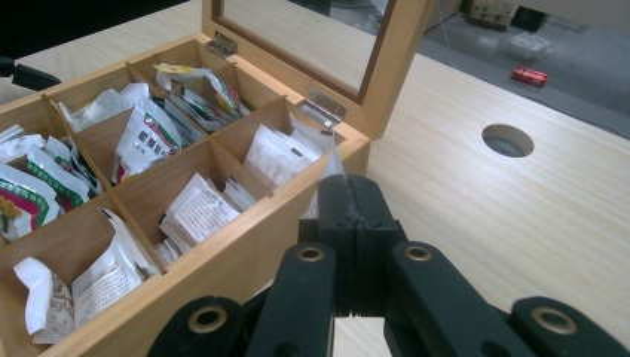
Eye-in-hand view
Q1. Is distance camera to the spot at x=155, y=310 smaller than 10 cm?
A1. No.

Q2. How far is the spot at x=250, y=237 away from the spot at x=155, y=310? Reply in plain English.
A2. The distance is about 5.8 cm.

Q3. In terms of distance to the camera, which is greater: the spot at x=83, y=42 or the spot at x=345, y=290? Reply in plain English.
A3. The spot at x=83, y=42 is further.

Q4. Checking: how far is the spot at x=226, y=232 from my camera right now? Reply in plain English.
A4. Maybe 17.6 cm.

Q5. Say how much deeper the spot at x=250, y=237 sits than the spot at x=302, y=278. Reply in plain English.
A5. It's 12.0 cm farther away.

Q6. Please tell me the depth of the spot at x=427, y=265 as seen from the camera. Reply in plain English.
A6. Approximately 6.7 cm.

